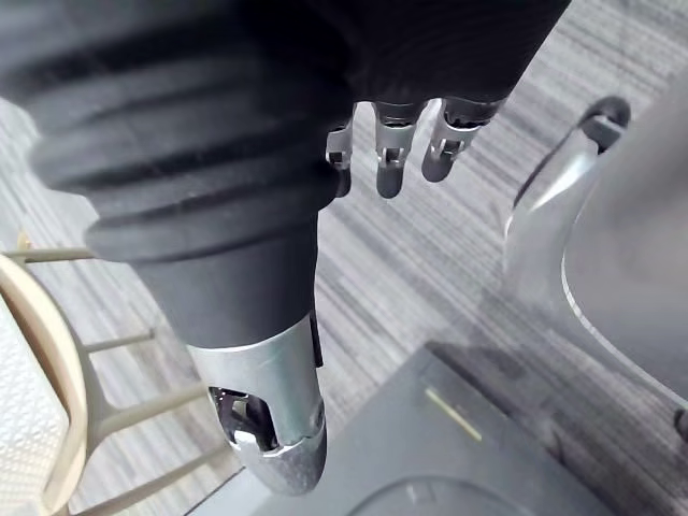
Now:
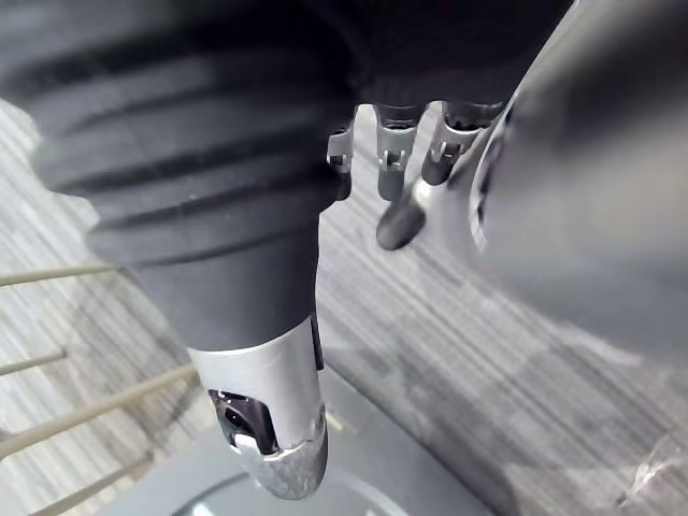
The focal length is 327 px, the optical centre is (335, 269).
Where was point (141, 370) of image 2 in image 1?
hidden
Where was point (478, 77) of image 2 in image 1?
on the gripper
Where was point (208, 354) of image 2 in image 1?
on the gripper
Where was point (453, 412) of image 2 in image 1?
[609, 430]
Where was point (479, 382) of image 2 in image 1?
[651, 396]
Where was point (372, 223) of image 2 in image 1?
[511, 195]
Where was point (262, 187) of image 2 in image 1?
on the gripper
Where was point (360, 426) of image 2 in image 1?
[497, 437]
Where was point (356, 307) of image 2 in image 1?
[482, 297]
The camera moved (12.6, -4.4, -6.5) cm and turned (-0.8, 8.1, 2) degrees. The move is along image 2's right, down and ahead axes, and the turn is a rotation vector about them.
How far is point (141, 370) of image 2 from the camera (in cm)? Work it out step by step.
In image 1: hidden, so can't triangulate
Estimated depth ≈ 86.6 cm
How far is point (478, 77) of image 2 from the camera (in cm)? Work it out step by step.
In image 1: it moves with the camera, so can't triangulate
Estimated depth ≈ 8.0 cm
